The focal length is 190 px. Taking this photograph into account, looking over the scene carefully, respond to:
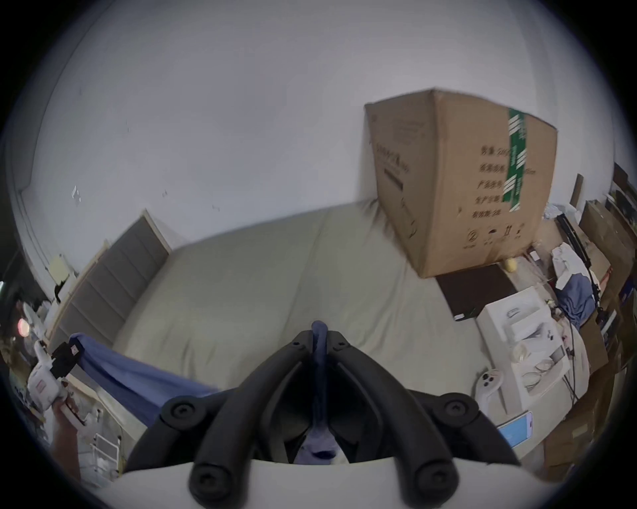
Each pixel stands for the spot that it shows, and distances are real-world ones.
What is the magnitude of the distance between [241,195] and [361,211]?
2.185 feet

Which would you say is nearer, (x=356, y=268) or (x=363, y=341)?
(x=363, y=341)

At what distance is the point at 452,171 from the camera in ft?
1.021

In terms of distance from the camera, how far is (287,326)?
50.2cm

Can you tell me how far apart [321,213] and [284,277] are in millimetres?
455

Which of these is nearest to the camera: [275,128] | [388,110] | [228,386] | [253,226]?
[228,386]

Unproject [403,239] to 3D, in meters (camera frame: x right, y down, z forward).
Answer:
(0.313, -0.057, 0.649)

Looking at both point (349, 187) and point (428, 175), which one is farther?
point (349, 187)

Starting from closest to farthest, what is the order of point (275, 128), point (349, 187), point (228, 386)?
1. point (228, 386)
2. point (275, 128)
3. point (349, 187)

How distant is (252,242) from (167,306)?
0.540 meters

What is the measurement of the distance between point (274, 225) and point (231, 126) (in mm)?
578

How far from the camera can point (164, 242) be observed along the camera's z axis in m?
1.128

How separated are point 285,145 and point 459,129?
0.775 meters

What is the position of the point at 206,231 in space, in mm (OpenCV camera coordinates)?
(-739, -156, 1111)

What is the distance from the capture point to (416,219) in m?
0.491

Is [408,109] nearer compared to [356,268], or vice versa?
[408,109]

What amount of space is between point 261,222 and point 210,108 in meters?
0.717

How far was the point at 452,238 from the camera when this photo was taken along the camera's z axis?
0.420 meters

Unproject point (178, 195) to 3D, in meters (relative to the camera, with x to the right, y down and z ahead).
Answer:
(-0.879, -0.373, 0.939)

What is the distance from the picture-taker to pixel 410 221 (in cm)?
54.8

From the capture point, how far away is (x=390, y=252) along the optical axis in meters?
0.635

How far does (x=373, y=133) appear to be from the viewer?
72.7cm

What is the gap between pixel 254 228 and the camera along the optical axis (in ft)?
3.382
